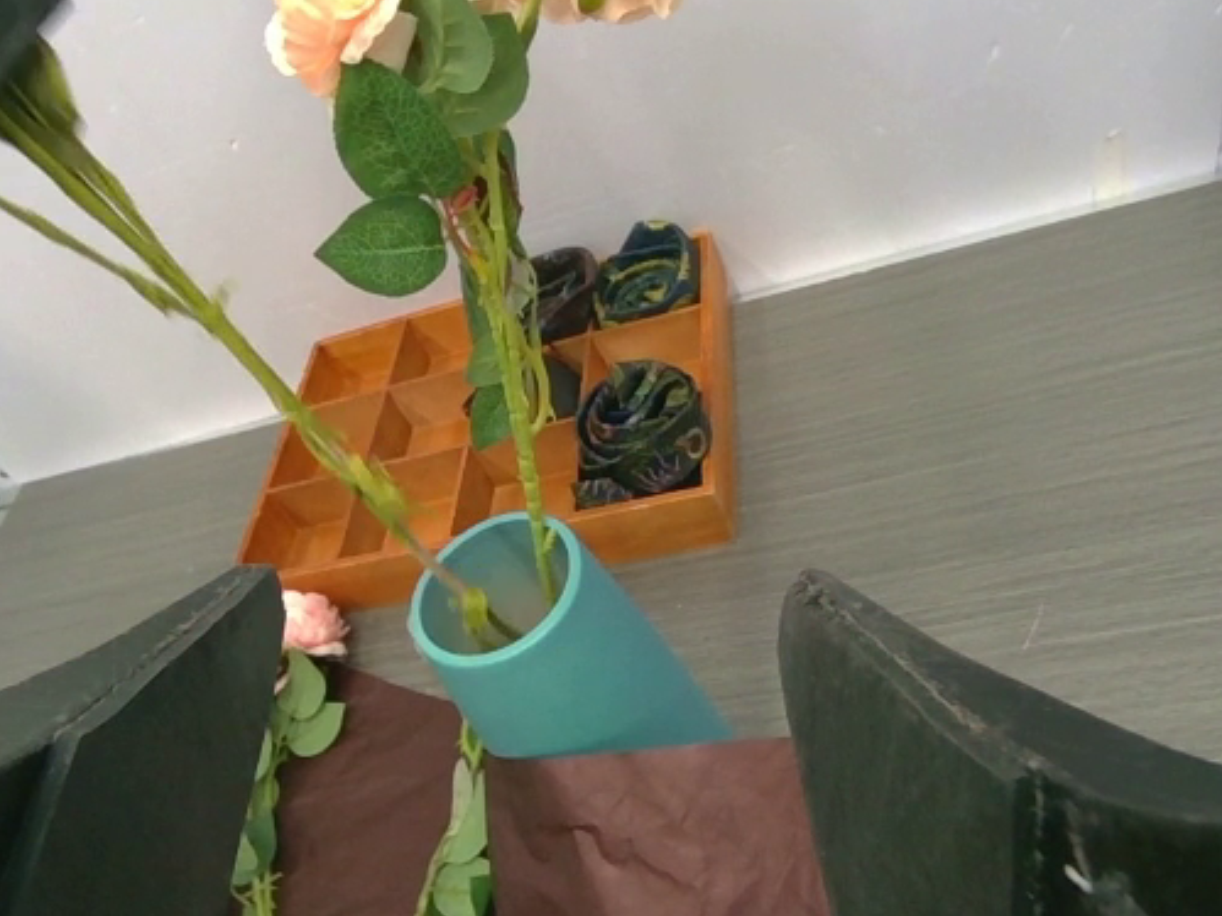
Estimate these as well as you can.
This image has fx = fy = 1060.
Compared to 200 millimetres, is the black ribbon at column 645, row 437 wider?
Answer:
No.
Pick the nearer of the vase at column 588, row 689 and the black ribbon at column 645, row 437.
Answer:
The vase.
